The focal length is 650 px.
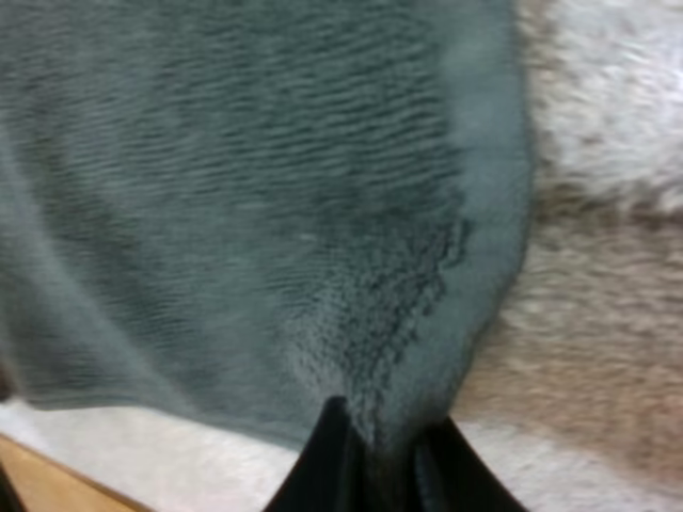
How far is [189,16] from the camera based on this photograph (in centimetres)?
12.3

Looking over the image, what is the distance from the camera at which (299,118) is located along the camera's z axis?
0.118m

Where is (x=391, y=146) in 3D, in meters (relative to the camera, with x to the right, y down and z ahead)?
(0.007, -0.020, 0.110)

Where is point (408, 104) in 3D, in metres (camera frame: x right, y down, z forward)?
(0.010, -0.026, 0.105)

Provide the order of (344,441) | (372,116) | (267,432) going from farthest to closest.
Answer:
1. (267,432)
2. (372,116)
3. (344,441)

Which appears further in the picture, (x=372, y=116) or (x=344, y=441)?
(x=372, y=116)

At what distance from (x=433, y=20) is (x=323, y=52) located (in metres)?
0.020

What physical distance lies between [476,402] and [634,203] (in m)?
0.056

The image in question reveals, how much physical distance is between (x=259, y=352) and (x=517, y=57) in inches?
3.66

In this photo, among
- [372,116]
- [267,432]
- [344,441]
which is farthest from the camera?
[267,432]

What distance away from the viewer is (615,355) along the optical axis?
0.370ft

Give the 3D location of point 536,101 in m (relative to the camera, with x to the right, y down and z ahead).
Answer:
(0.028, -0.024, 0.096)

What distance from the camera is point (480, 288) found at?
0.360ft

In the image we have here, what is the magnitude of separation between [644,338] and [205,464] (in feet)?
0.564

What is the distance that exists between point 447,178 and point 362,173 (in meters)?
0.017

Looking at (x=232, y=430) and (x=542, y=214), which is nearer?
(x=542, y=214)

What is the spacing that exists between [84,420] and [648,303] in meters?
0.257

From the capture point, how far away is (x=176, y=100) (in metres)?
0.135

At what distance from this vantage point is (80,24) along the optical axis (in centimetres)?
14.2

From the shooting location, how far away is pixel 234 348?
0.164m

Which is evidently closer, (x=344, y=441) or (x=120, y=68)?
(x=344, y=441)

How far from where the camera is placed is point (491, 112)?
98 millimetres

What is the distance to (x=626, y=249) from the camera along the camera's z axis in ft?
0.344
